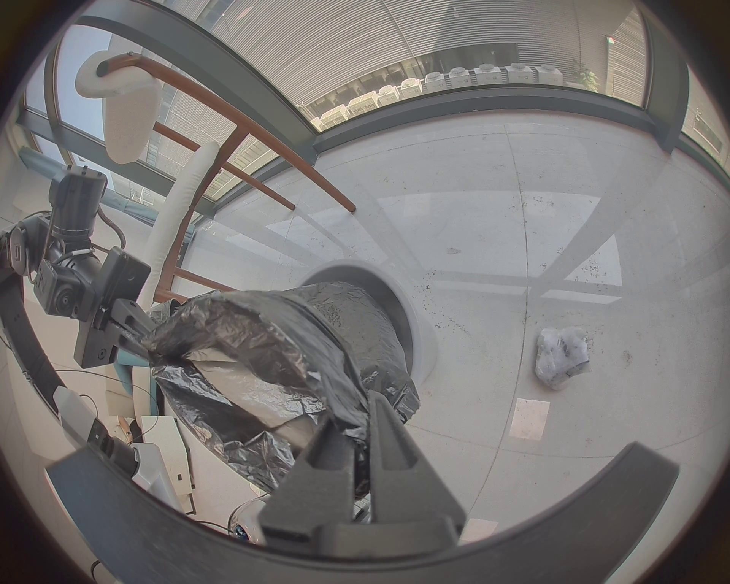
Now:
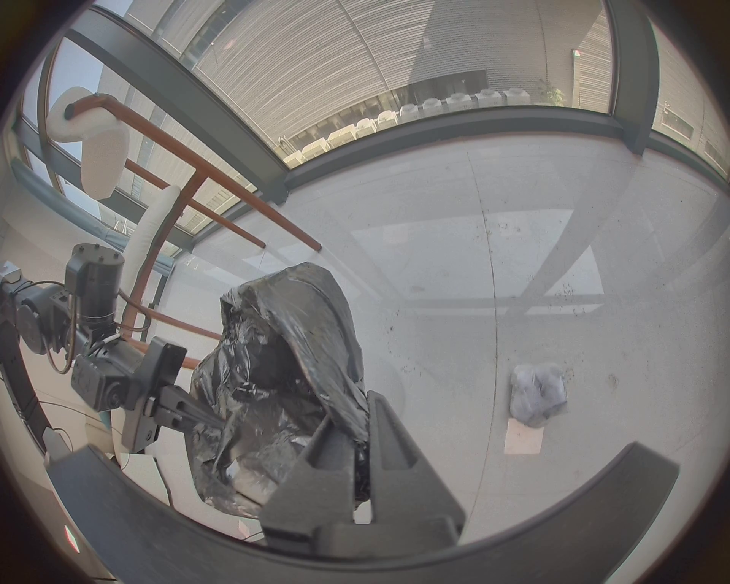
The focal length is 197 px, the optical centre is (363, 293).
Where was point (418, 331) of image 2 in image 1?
[453, 291]
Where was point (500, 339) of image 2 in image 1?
[529, 304]
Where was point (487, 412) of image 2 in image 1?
[514, 371]
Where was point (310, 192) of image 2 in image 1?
[340, 156]
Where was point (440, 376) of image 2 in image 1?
[472, 334]
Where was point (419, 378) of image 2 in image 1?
[452, 335]
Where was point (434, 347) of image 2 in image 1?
[467, 307]
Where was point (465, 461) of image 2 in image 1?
[491, 417]
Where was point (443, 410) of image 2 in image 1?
[474, 366]
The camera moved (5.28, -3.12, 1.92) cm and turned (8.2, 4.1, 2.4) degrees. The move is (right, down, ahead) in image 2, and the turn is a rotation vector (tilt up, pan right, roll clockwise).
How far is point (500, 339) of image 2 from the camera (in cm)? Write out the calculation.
Match in image 1: (529, 304)
Lens distortion: too large to triangulate
Estimated depth ~ 31.6 cm
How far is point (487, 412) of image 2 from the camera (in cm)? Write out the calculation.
Match in image 1: (514, 371)
Lens distortion: too large to triangulate
Estimated depth ~ 28.2 cm
